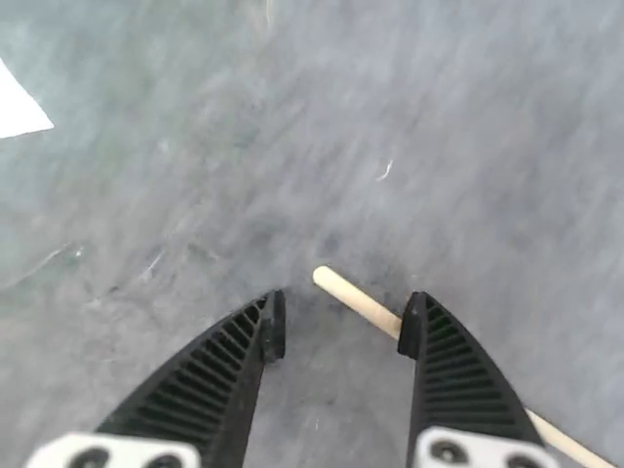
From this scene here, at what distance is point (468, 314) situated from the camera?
0.426 feet

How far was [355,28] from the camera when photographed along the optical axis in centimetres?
10.5

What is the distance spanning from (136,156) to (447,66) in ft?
0.260

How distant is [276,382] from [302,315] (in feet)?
0.071

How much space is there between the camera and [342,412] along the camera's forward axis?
0.131 meters

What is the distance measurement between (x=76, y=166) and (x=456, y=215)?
0.317 ft

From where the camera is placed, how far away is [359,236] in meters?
0.118

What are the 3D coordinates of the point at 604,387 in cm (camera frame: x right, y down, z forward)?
(9.3, 5.1, 14.5)

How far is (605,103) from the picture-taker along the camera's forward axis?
120 millimetres

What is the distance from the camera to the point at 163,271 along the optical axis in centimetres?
11.2

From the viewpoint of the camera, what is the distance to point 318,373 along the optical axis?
127 mm

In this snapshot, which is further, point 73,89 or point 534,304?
point 534,304

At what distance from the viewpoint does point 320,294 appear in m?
0.121

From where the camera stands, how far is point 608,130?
122 millimetres

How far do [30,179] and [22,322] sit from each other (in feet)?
0.118

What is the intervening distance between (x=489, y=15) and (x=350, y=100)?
0.041 meters

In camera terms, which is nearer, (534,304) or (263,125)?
(263,125)

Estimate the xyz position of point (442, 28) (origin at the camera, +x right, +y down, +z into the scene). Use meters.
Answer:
(0.030, -0.050, 0.108)

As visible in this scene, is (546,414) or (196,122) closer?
(196,122)

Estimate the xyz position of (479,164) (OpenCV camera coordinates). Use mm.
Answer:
(42, -19, 119)
